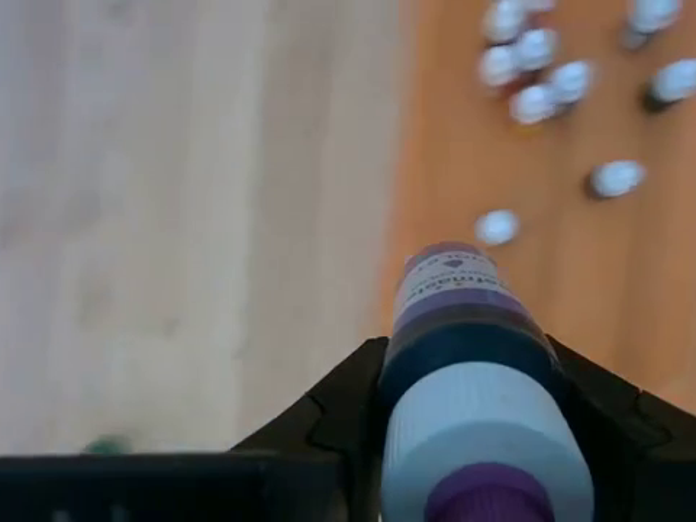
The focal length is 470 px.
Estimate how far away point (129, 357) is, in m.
0.318
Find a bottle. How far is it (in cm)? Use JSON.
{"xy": [683, 77], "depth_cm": 23.8}
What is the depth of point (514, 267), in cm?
28.6
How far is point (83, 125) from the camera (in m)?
0.313
